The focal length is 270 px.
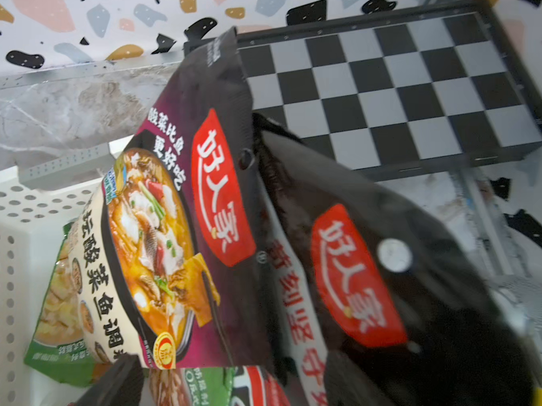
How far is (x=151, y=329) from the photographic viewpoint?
15.8 cm

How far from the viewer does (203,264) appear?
0.134 m

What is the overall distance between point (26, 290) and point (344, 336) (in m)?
0.313

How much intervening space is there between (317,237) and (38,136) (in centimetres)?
37.7

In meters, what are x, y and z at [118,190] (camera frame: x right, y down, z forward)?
(-0.113, -0.009, 0.183)

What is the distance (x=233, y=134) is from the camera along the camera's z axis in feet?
0.398

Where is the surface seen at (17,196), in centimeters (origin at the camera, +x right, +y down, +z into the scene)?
(-23.0, -0.6, 21.3)

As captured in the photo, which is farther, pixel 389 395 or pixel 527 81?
pixel 527 81

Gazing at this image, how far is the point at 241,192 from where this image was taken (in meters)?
0.116

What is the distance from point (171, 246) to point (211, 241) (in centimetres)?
3.8

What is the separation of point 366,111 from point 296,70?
8.5 cm

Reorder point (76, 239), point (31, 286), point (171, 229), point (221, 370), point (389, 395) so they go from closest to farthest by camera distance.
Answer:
point (389, 395) → point (221, 370) → point (171, 229) → point (76, 239) → point (31, 286)

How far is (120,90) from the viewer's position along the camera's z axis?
0.331 m

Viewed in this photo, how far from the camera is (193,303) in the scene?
0.455 ft

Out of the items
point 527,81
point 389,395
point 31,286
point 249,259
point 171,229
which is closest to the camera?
point 389,395

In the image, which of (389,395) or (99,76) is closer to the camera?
(389,395)

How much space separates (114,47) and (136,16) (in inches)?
2.25

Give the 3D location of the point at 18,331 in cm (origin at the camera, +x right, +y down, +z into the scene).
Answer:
(-23.9, 11.4, 21.9)

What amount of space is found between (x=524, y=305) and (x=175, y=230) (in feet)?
0.880

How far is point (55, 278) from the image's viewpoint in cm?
23.6

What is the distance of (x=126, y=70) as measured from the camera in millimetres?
343

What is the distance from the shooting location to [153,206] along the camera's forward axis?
16.2 cm

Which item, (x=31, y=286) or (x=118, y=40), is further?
(x=118, y=40)
